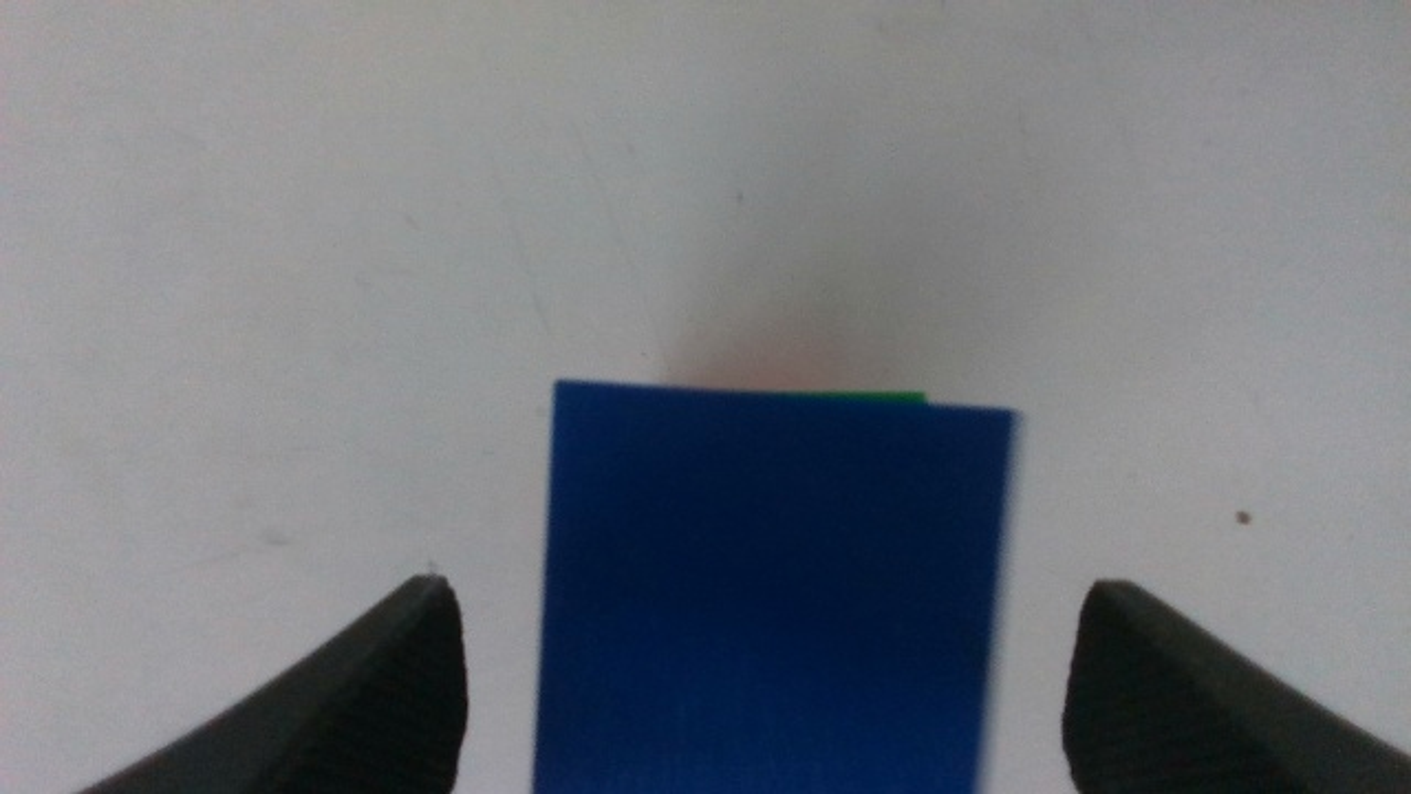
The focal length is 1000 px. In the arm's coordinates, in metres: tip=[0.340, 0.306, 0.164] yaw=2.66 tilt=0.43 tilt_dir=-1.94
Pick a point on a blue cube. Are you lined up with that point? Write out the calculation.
Blue cube: pixel (770, 585)
Going straight down, the gripper lands at: (760, 614)
Offset right in the image ≈ 0.002 m
Offset up in the image ≈ 0.005 m
Image right, in the arm's axes = (cos(yaw), sin(yaw)) = (cos(2.66), sin(2.66)) = (-0.886, 0.463)
Image up, in the arm's axes = (-sin(yaw), cos(yaw)) = (-0.463, -0.886)
Move = offset right · image right + offset up · image up = 0.002 · (-0.886, 0.463) + 0.005 · (-0.463, -0.886) = (-0.004, -0.004) m
Goal = tip + move = (0.340, 0.306) + (-0.004, -0.004) = (0.336, 0.302) m
Length of the move = √((-0.004)² + (-0.004)²) = 0.006 m
Lined up (within 0.02 m)? 0.006 < 0.02, so yes
